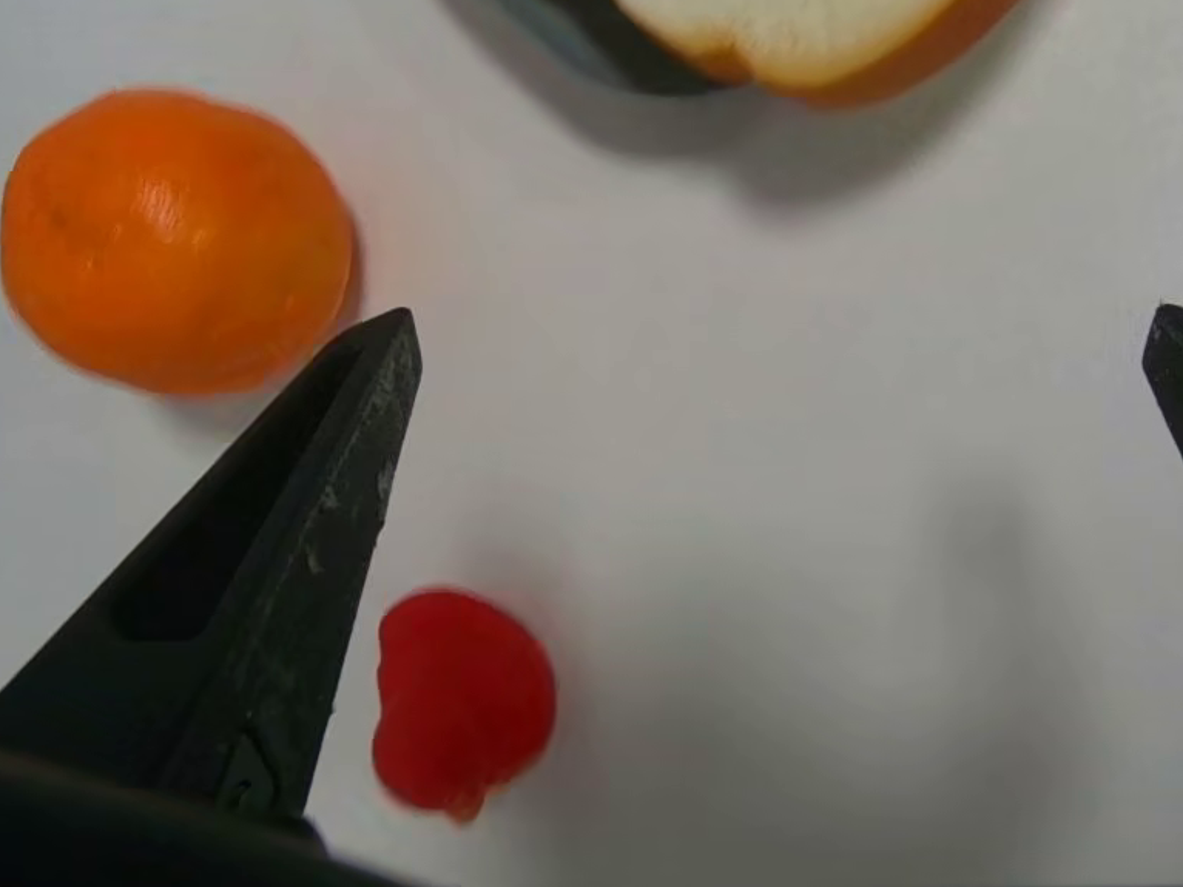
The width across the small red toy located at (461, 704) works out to 4 centimeters.
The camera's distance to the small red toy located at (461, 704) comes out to 23 centimeters.
